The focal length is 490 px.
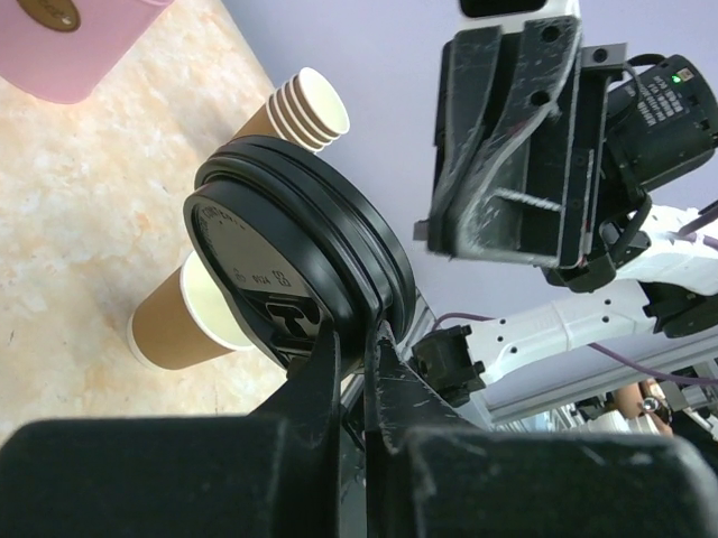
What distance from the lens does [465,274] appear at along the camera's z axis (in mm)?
891

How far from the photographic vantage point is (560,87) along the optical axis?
0.186 meters

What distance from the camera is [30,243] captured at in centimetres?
35.7

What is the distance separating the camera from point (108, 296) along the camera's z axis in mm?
390

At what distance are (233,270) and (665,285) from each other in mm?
486

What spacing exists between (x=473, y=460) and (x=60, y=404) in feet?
1.211

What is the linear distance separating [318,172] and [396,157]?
74.7 cm

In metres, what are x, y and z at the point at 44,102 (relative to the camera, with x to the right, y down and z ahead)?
(-0.278, -0.147, 0.421)

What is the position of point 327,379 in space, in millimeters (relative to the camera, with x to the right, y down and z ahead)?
(-6, 22, 96)

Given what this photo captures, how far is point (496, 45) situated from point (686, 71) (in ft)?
0.392

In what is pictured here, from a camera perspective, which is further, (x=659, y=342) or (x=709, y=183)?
(x=659, y=342)

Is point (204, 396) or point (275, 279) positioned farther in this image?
point (204, 396)

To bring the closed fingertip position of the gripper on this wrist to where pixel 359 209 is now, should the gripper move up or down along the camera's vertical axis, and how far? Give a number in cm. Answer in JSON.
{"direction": "up", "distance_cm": 3.6}

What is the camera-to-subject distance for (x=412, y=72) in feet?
2.630

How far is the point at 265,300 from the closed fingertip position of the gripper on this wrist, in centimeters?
3.1

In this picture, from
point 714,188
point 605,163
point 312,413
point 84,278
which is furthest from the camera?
point 714,188

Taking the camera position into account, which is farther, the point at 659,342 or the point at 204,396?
the point at 659,342

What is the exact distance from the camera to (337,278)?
13.0 centimetres

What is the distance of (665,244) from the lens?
1.213 ft

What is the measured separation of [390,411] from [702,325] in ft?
1.722

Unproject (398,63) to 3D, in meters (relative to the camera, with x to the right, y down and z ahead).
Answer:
(0.066, -0.342, 0.803)

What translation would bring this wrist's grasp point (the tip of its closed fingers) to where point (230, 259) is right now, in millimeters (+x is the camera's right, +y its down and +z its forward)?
(-39, -22, 1)

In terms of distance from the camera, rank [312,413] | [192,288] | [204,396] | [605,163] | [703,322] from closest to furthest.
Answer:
[312,413] < [605,163] < [192,288] < [204,396] < [703,322]

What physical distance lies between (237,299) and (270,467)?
0.438 feet

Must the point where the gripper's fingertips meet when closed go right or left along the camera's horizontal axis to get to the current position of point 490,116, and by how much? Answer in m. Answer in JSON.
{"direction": "right", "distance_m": 0.052}

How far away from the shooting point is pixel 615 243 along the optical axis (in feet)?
1.031

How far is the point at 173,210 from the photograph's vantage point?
0.494m
